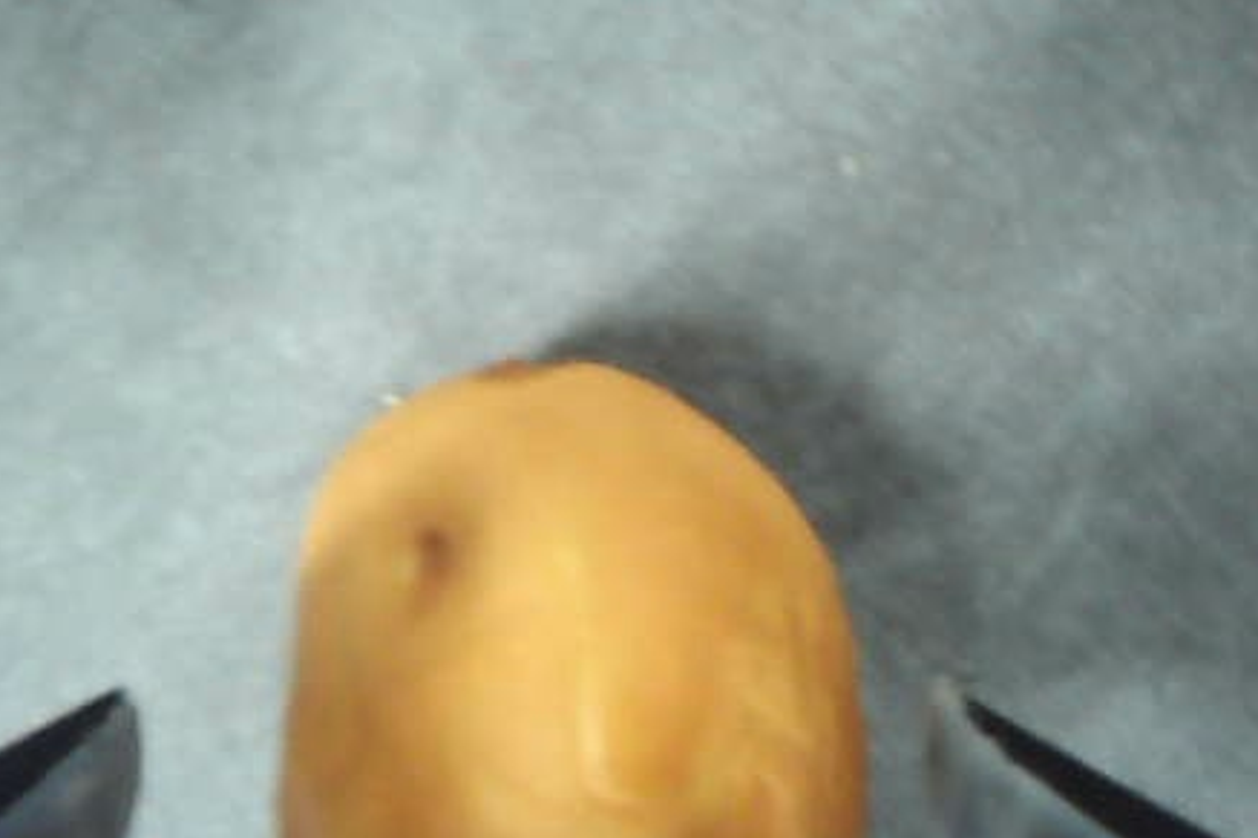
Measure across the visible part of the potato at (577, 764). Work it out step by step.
Real size: about 5.2 cm
Endpoints: (286, 764), (862, 764)
Apparent size = 862 - 286 = 576 px
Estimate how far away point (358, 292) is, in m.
0.158
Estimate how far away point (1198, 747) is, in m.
0.151
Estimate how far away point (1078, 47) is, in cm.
13.9
